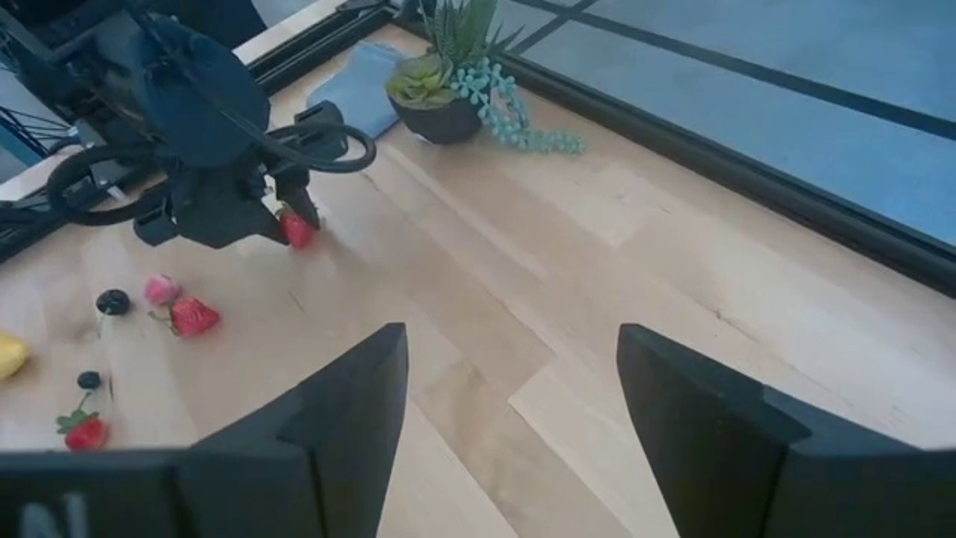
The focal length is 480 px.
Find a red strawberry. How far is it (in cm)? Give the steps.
Pixel: (300, 232)
Endpoints: (277, 215), (308, 243)
Apparent size = sqrt((308 - 277)**2 + (243 - 215)**2) = 42 px
Actual size ~ 3.7 cm
Depth = focal length * actual size / apparent size = 480 * 3.7 / 42 = 42.3 cm
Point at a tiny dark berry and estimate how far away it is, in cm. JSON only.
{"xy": [114, 299], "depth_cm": 45.2}
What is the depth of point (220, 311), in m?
0.435
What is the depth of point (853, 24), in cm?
177.8
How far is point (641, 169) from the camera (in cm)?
41.9
